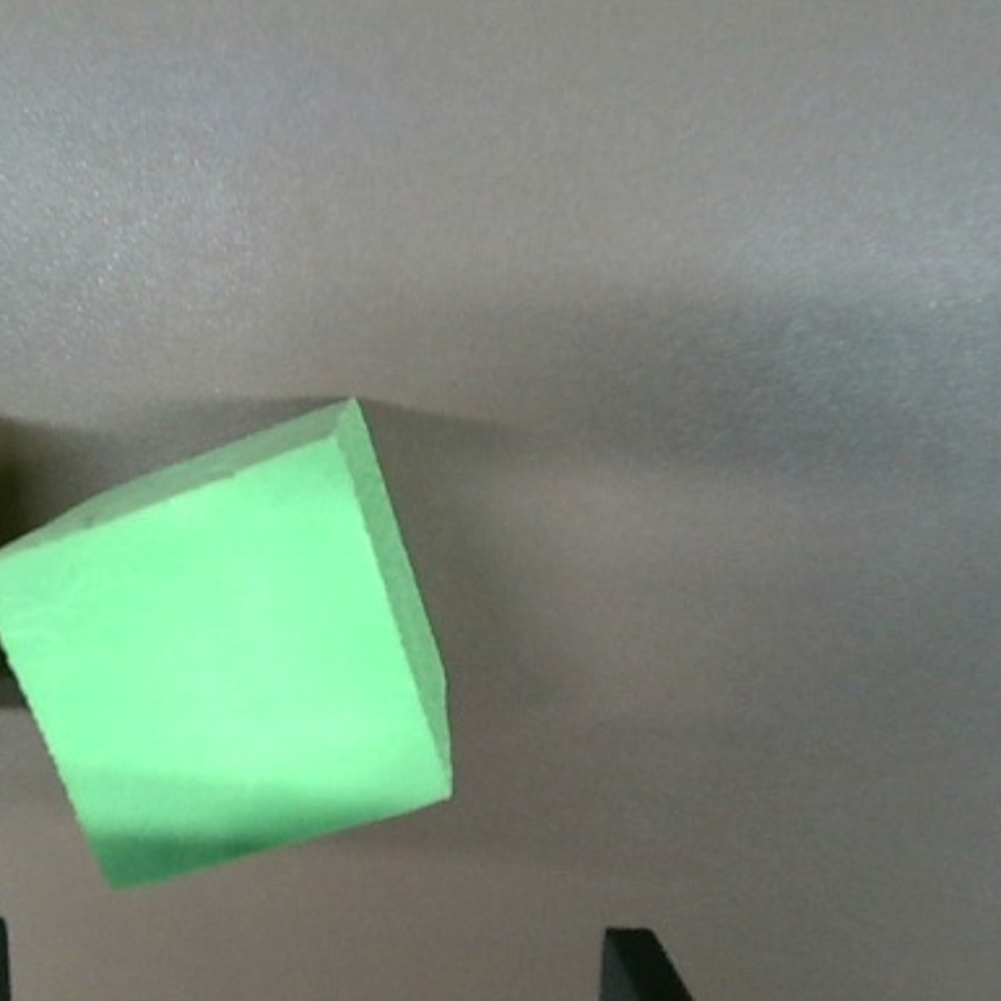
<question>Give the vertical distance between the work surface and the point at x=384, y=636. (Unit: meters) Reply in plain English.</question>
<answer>Its height is 0.06 meters.</answer>
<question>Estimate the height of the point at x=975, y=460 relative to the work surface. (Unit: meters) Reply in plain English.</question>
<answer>It's 0.00 meters up.</answer>
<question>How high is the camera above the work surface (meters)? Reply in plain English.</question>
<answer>The camera is at 0.21 meters.</answer>
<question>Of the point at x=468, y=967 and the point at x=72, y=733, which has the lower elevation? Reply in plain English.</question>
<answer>It's the point at x=468, y=967.</answer>
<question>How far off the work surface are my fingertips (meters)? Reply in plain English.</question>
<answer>I'd estimate 0.07 meters.</answer>
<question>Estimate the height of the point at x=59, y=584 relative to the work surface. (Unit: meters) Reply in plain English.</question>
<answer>Its height is 0.06 meters.</answer>
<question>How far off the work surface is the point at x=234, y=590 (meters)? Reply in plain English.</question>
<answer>It's 0.06 meters up.</answer>
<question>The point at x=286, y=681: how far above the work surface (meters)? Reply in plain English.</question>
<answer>It's 0.06 meters up.</answer>
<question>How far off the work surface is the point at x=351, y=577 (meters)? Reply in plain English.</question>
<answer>It's 0.06 meters up.</answer>
